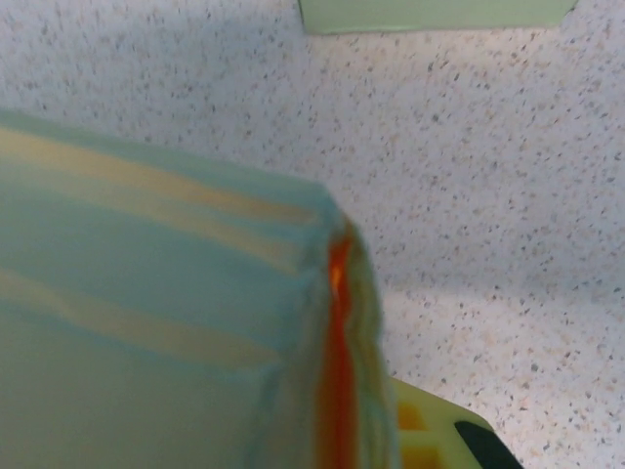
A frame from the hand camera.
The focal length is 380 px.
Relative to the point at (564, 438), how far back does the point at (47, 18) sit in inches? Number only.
2.5
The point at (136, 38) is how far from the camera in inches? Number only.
9.6
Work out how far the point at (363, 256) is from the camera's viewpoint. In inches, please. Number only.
8.3
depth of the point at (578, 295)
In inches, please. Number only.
7.8
